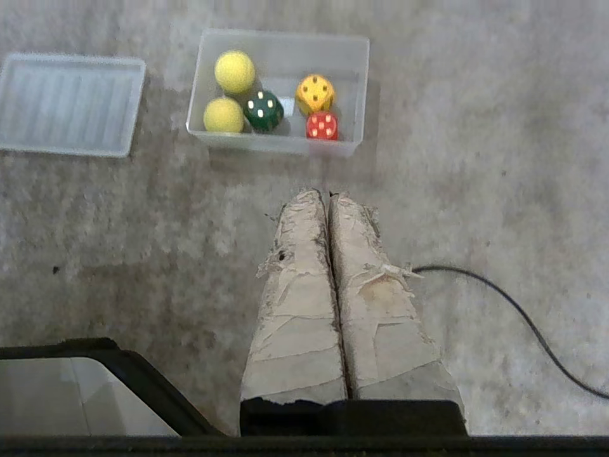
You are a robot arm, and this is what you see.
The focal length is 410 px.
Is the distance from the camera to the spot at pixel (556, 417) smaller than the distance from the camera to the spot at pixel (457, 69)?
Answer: yep
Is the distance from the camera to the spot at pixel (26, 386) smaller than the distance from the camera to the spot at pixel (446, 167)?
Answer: yep
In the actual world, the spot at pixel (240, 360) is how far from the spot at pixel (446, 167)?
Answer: Just about 17.3 inches.
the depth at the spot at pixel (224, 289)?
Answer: About 24.7 inches.
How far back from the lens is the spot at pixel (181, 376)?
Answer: About 23.8 inches from the camera.
